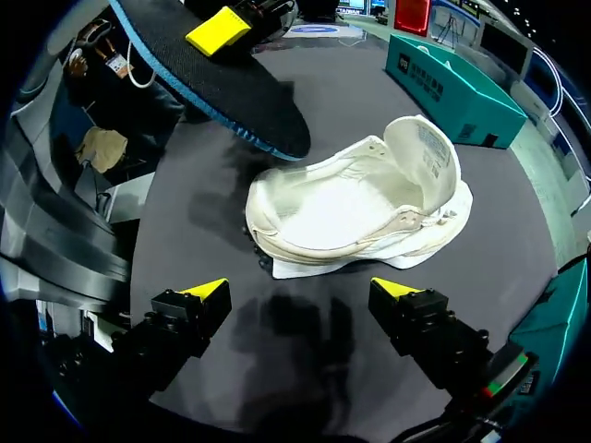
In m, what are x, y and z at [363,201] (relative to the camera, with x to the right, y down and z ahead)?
(0.071, -0.011, 0.209)

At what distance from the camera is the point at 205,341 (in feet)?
0.236

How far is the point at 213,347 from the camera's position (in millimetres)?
180

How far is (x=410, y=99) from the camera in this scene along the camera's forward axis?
38.3 cm

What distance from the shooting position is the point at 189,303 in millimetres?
65

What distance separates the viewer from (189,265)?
23.1 centimetres

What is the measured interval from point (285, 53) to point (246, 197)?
67.4cm

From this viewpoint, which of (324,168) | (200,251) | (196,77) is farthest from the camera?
(200,251)

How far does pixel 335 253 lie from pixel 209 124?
39.3cm

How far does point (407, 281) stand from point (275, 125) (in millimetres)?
222

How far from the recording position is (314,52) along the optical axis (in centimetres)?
56.8

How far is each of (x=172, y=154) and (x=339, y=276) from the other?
1.284ft

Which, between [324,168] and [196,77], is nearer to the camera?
[196,77]

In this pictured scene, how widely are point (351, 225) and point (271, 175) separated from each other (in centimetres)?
9.9

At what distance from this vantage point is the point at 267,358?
175 mm

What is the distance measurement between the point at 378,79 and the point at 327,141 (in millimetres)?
335

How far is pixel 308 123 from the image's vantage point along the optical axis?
34.1 centimetres

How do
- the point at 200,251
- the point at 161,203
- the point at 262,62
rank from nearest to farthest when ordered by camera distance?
the point at 200,251 → the point at 161,203 → the point at 262,62

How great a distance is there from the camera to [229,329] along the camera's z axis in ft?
0.630

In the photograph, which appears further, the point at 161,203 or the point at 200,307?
the point at 161,203

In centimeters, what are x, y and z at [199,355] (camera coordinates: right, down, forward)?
(-4.6, 6.6, 6.3)

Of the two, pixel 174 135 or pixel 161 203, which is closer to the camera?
pixel 161 203

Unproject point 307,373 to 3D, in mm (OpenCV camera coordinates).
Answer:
(9, 181, 164)
